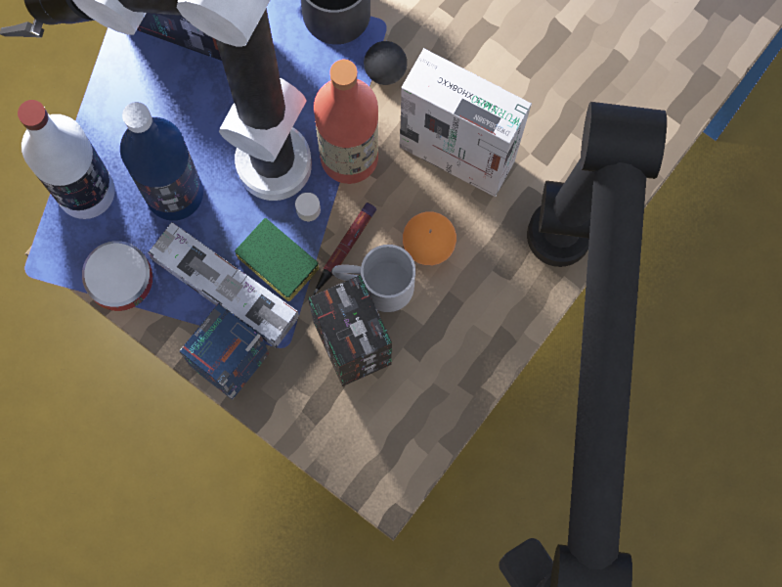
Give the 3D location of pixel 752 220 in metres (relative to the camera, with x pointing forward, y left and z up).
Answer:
(2.837, -0.699, 0.141)

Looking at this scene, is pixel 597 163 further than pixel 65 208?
No

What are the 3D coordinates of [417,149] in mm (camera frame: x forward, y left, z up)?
(1880, -34, 185)

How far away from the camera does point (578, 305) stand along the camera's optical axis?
9.183 feet

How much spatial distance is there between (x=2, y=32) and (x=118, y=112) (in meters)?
0.206

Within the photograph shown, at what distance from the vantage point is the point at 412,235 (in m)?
1.829

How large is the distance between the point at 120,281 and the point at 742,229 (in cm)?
142.9

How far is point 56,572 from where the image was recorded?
2.685 metres

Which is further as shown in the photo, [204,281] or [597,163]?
[204,281]

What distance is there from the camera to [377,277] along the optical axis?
1.872 meters

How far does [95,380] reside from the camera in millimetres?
2762

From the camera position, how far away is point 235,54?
145.5 centimetres

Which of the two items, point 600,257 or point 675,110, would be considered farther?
point 675,110

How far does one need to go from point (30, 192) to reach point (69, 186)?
1135mm

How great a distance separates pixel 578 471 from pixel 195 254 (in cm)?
66.7

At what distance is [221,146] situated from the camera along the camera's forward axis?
191.2 cm

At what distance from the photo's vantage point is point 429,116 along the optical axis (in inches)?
68.56
